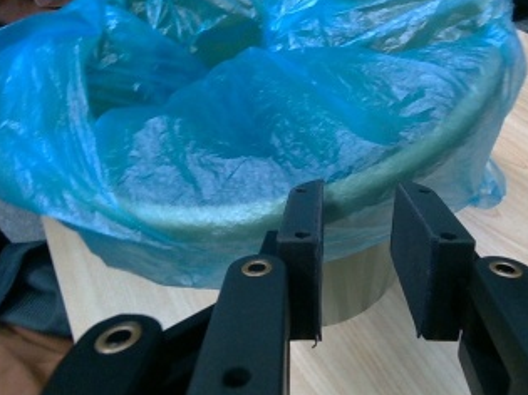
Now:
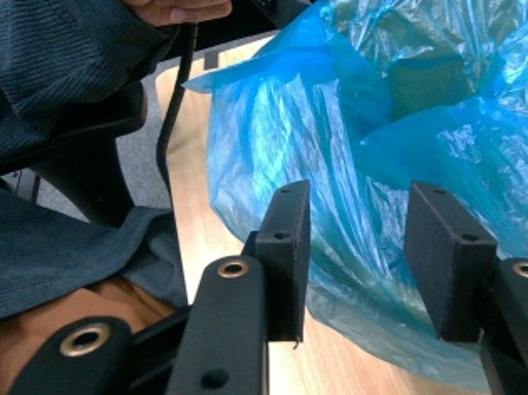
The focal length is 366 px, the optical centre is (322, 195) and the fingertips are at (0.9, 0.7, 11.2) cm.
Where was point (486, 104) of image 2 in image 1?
[254, 52]
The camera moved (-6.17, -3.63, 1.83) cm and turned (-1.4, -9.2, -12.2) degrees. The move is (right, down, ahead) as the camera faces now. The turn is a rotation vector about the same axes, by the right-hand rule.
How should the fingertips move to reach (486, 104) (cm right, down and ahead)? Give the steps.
Match in image 1: (254, 52)
Lens distortion: small
Corrected for the turn = (254, 52) rotated by (1.4, 9.2, 12.2) degrees = (345, 38)
Parallax in x = 345 − 486 = -141 px
Pixels from centre = 345 − 322 = 23 px
Depth = (focal length × move right − pixels from centre × move ahead) ÷ parallax = (366 × (-6.17) − 23 × 1.83) ÷ (-141) = (-2258.22 − 42.09) ÷ (-141) = -2300.31 ÷ (-141) = 16.3 cm
Right of the camera = (x − centre x) × depth ÷ focal length = (486 − 322) × 16.3 ÷ 366 = 7.3 cm
Down from the camera = (y − centre y) × depth ÷ focal length = (104 − 195) × 16.3 ÷ 366 = -4.1 cm
Offset = (right, down, depth) − fingertips = (7.3, -4.1, 16.3) − (0.9, 0.7, 11.2) = (6.4, -4.8, 5.1) cm
Between the fingers? no
